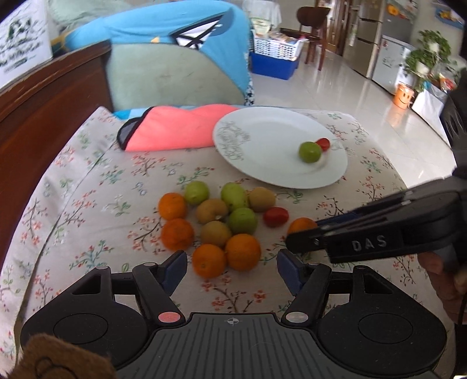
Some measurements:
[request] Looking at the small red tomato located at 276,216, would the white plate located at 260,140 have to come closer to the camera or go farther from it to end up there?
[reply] closer
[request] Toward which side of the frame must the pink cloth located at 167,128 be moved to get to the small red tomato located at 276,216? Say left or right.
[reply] right
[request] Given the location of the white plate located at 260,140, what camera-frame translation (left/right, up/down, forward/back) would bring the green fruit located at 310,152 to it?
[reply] left 6.5 cm, up 2.6 cm and forward 4.1 cm
